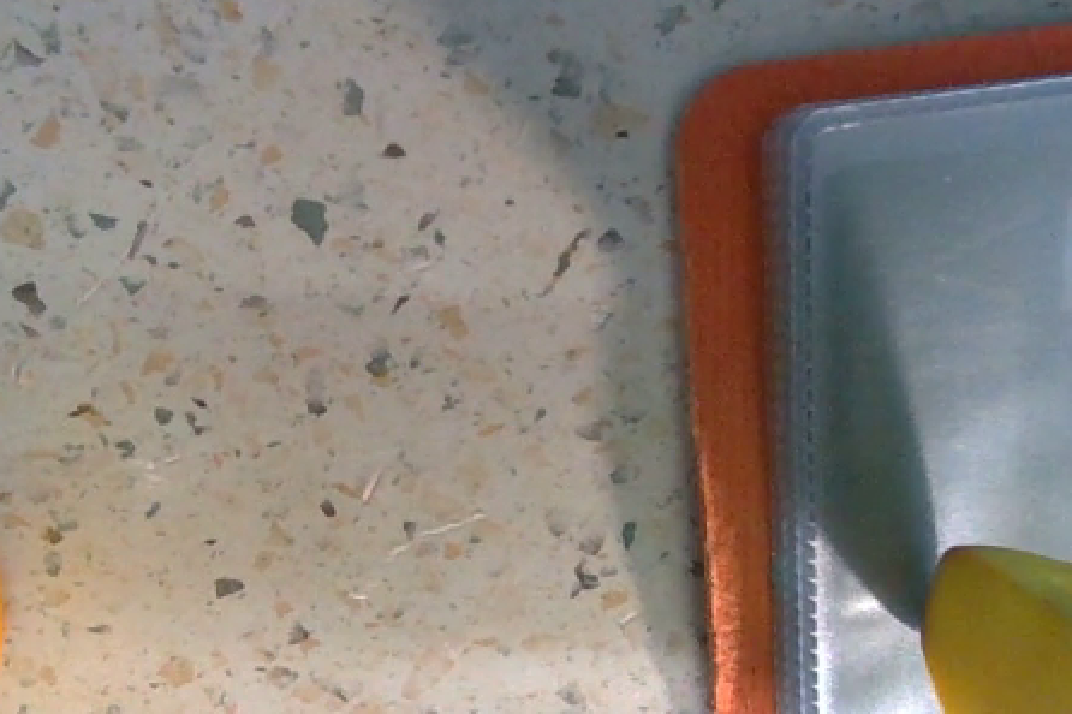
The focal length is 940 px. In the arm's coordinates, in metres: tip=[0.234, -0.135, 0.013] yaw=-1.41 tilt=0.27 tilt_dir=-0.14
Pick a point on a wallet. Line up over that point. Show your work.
Wallet: at (727, 400)
Going straight down, the gripper lands at: (453, 569)
Error right in the image ≈ 0.027 m
Error up in the image ≈ 0.019 m
Image right, in the arm's axes = (cos(yaw), sin(yaw)) = (cos(-1.41), sin(-1.41)) = (0.160, -0.987)
Image up, in the arm's axes = (-sin(yaw), cos(yaw)) = (0.987, 0.160)
Move = error right × image right + error up × image up = 0.027 × (0.160, -0.987) + 0.019 × (0.987, 0.160) = (0.023, -0.024) m
New position = tip + move = (0.234, -0.135) + (0.023, -0.024) = (0.257, -0.159) m
Distance to move = √(0.023² + (-0.024)²) = 0.033 m
Lined up already (within 0.02 m)? 0.033 ≥ 0.02, so no
